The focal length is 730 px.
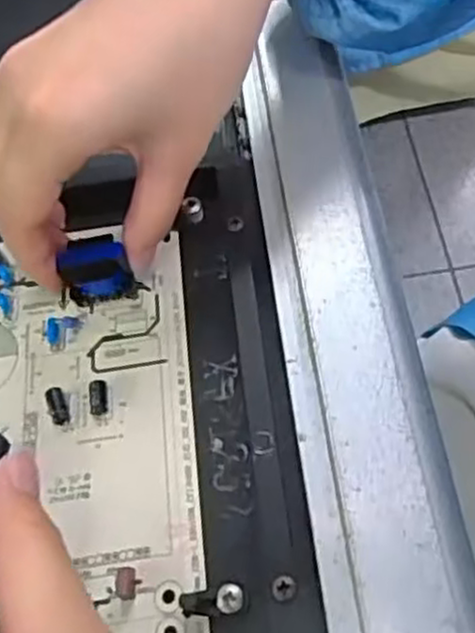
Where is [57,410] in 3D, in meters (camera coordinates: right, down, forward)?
(-0.063, 0.032, 0.271)

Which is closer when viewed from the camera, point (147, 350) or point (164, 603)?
point (164, 603)

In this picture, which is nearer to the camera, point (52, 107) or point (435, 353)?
point (52, 107)

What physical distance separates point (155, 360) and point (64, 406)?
3.5 centimetres

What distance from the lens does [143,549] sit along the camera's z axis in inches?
9.91

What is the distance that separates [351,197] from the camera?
0.286m

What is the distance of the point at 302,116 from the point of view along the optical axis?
0.314m

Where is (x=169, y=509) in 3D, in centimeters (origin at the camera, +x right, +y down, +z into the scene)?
(-2.2, 6.2, 25.6)

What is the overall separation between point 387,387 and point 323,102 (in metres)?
0.132

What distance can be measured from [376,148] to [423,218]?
0.448 ft

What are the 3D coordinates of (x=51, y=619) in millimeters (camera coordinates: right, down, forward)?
(-33, 53, 143)

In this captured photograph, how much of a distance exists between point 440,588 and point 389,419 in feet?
0.168

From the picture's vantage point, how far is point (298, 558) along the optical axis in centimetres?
24.3

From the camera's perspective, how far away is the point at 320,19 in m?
0.291

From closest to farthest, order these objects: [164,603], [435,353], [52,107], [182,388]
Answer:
[52,107] → [164,603] → [182,388] → [435,353]

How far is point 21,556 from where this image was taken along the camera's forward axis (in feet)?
0.516

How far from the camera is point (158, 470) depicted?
0.262 meters

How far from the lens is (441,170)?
1.136m

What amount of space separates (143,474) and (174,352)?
44 mm

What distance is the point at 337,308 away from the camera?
26.7 centimetres

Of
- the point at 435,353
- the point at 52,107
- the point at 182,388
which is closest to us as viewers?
the point at 52,107

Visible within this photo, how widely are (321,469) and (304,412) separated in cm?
2.0
